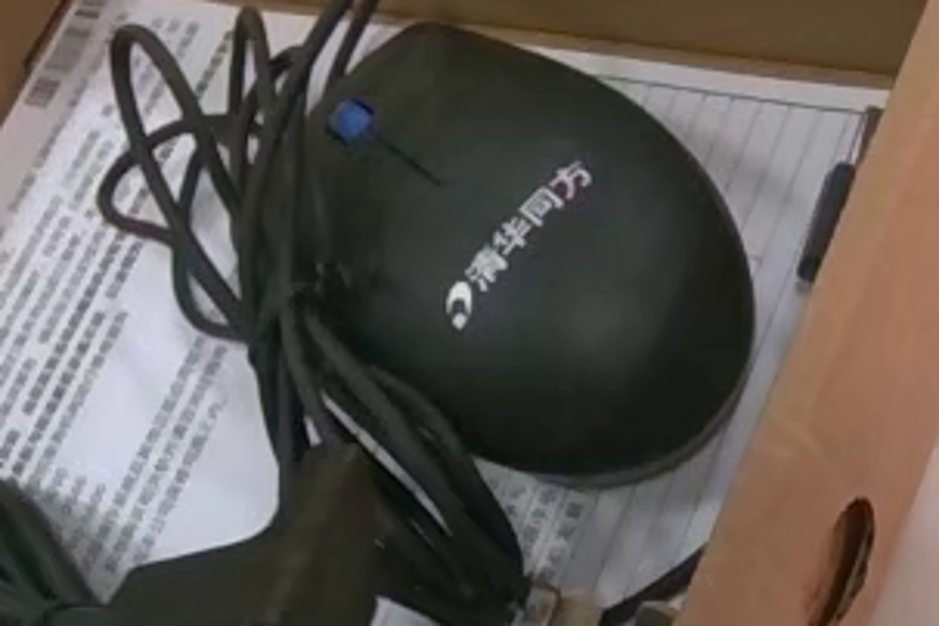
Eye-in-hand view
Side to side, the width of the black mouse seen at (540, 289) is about 5.5 centimeters.
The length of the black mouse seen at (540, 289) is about 8.6 centimeters.
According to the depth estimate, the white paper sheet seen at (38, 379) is 28.8 centimeters from the camera.
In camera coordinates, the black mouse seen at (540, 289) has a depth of 20.1 centimeters.
